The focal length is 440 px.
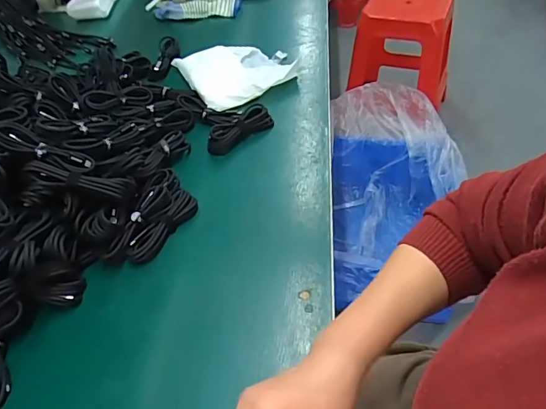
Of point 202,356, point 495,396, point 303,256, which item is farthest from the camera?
point 303,256

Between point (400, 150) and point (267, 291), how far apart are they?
1.15 m

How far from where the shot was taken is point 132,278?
482mm

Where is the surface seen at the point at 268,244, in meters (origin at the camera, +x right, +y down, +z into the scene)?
(-0.005, 0.047, 0.508)

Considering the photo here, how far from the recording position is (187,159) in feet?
2.06

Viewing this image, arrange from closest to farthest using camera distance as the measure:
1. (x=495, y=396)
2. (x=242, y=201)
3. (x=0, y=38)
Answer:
(x=495, y=396)
(x=242, y=201)
(x=0, y=38)

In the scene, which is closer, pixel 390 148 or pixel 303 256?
pixel 303 256

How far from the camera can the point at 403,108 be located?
154.6 cm

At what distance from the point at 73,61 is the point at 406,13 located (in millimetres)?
1340

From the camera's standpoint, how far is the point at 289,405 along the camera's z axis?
29.2 centimetres

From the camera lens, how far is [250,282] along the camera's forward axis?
1.553 ft

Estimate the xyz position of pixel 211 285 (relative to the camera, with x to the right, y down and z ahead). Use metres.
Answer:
(-0.067, 0.089, 0.475)

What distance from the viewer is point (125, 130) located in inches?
22.83

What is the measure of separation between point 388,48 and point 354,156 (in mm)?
852

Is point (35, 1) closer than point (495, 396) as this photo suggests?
No

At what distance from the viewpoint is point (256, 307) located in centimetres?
44.6

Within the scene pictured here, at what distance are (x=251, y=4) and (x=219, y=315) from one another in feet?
2.63

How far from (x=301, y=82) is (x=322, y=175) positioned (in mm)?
241

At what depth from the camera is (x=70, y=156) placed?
49.5cm

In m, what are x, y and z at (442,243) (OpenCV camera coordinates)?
(0.152, 0.035, 0.397)

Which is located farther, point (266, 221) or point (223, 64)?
point (223, 64)

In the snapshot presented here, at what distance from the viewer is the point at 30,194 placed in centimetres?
44.9

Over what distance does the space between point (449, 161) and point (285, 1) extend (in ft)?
2.29
